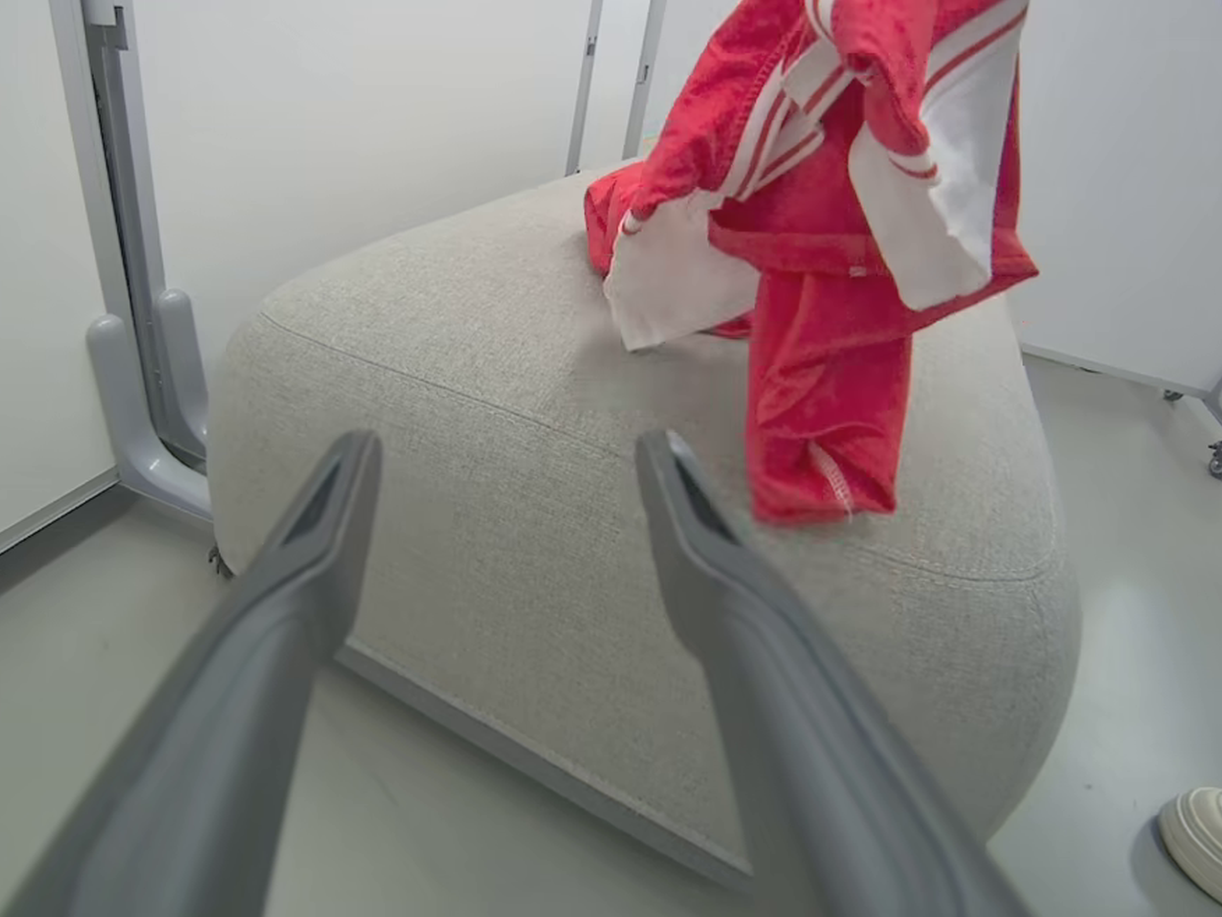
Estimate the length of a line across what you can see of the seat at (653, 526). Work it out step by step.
Actual span ≈ 53.2 cm
Edges: (210, 390), (1077, 657)
Span in the image = √((1077 − 210)² + (657 − 390)²) = 907 px
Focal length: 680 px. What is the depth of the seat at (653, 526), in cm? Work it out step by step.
Depth = focal length × actual span ÷ span in the image = 680 × 53.2 ÷ 907 = 39.9 cm
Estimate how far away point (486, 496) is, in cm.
38.3
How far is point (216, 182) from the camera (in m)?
0.704
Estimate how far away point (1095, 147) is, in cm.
112.0
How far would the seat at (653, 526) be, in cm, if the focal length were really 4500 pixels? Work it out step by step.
Depth = focal length × actual span ÷ span in the image = 4500 × 53.2 ÷ 907 = 263.9 cm
